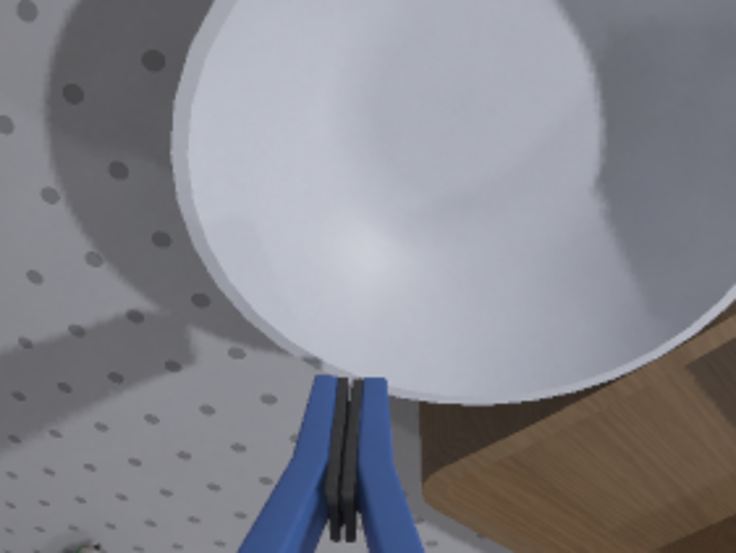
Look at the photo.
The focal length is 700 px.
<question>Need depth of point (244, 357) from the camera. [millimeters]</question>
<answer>198 mm.</answer>
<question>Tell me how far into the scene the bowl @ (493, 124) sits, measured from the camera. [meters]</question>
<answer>0.141 m.</answer>
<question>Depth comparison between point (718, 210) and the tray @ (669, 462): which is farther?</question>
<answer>The tray @ (669, 462).</answer>
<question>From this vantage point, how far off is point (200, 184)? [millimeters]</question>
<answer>121 mm.</answer>
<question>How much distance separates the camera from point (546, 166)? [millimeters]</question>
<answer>147 mm.</answer>
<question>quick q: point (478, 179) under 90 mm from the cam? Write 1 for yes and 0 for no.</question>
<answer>0</answer>
